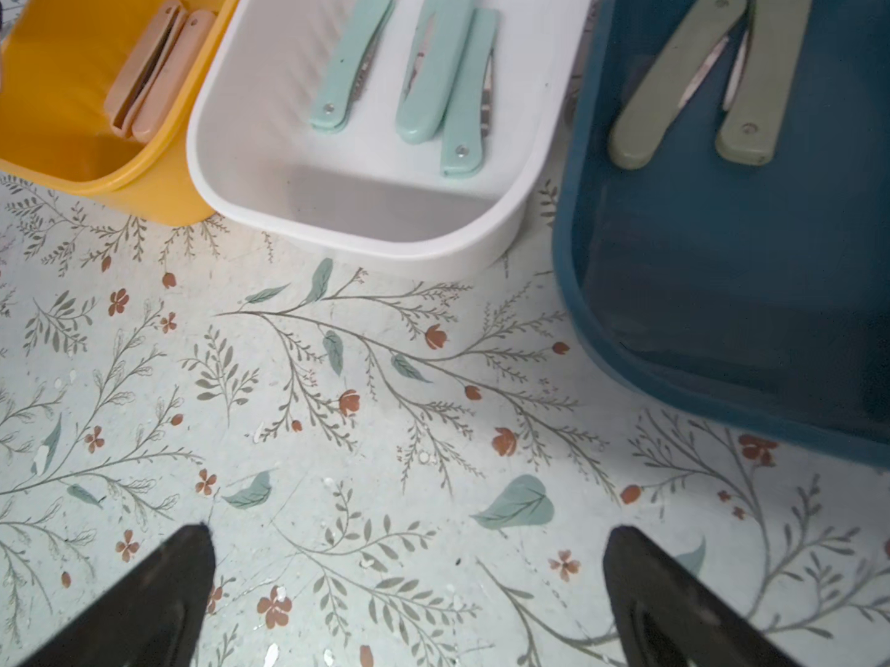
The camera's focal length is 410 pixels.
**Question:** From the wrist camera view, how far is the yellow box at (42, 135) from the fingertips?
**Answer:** around 34.5 centimeters

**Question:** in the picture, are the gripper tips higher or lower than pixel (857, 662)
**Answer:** higher

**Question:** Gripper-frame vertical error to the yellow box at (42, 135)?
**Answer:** up 6.5 centimeters

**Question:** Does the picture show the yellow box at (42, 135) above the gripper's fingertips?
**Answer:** yes

